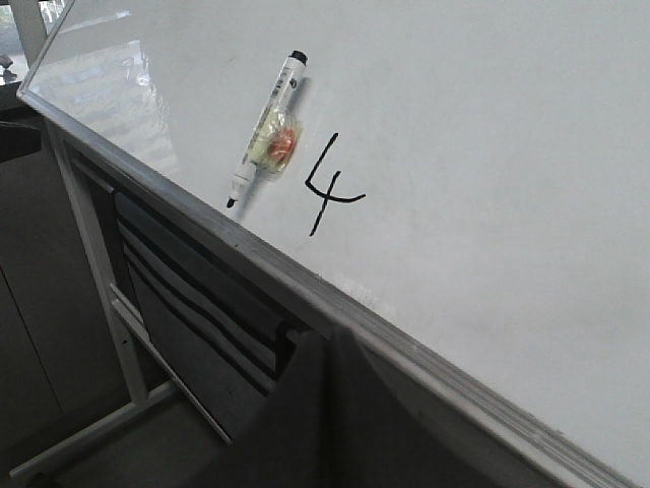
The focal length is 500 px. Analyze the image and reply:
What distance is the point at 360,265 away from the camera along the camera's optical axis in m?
0.32

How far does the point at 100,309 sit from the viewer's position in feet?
3.48

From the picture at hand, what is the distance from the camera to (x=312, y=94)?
0.40m

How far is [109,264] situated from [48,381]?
0.30 meters

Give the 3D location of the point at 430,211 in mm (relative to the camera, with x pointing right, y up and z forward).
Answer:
(62, 13, 306)

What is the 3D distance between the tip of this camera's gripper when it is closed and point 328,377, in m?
0.03

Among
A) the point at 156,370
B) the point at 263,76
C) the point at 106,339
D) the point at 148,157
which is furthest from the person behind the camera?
the point at 156,370

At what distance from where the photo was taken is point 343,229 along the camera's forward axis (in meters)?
0.34

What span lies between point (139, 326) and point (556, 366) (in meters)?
0.85

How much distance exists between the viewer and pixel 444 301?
28.3 cm

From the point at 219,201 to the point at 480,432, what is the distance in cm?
27.5

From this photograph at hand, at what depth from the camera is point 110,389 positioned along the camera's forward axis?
45.78 inches

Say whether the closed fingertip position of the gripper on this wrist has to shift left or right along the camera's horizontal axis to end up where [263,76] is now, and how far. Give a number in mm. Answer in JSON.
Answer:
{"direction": "left", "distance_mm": 58}

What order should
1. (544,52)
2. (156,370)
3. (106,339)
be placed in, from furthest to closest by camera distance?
1. (156,370)
2. (106,339)
3. (544,52)

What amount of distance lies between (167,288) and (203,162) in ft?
0.73

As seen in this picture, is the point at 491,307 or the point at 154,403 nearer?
the point at 491,307

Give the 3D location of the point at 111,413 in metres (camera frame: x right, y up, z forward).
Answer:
(-0.516, -0.426, 1.189)

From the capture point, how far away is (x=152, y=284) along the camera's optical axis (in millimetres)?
653

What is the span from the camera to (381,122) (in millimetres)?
348

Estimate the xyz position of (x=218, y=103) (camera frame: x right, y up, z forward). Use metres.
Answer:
(-0.103, 0.122, 0.468)

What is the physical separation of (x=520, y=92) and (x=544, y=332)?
0.14m

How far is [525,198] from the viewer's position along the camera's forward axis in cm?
27.3

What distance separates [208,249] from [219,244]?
0.119ft

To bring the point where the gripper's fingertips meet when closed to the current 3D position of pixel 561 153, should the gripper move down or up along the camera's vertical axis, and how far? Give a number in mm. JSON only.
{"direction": "up", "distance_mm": 75}

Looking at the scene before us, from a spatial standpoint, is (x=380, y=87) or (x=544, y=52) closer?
(x=544, y=52)

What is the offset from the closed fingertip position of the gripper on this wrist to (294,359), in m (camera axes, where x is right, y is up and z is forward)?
(-0.008, 0.007, -0.020)

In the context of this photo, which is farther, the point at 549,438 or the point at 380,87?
the point at 380,87
